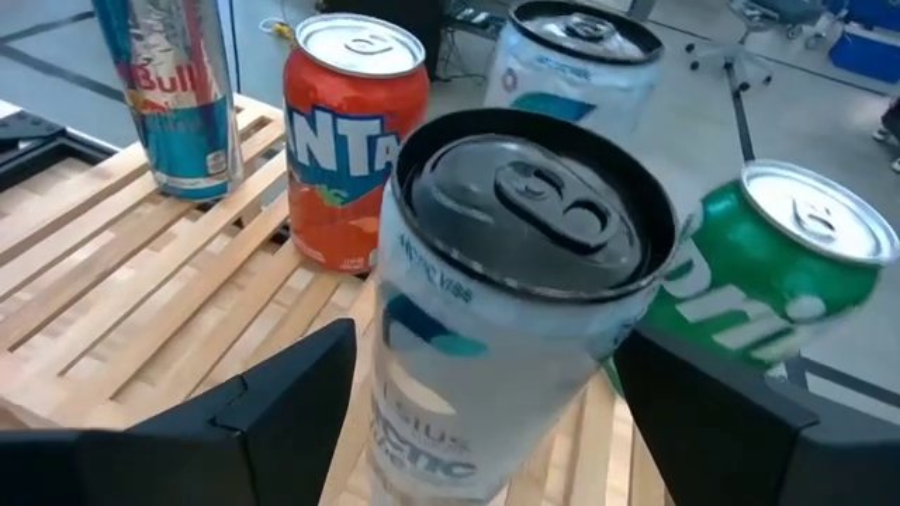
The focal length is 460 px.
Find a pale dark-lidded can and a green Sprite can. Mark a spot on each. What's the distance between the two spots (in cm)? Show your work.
Pale dark-lidded can: pixel (571, 56), depth ≈ 14.1 cm
Green Sprite can: pixel (768, 274), depth ≈ 15.8 cm
Gap in the image plane ≈ 10.0 cm
Depth gap = 15.8 − 14.1 = 1.7 cm
Total distance = √(gap in the image plane² + depth gap²) = √(10.0² + 1.7²) = 10.1 cm
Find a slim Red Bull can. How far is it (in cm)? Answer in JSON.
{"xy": [170, 97], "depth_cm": 22.9}
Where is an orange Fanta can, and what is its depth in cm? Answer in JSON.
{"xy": [352, 141], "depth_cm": 19.4}
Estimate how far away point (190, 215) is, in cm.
28.2
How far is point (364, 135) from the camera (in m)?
0.192
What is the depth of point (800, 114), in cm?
277.9
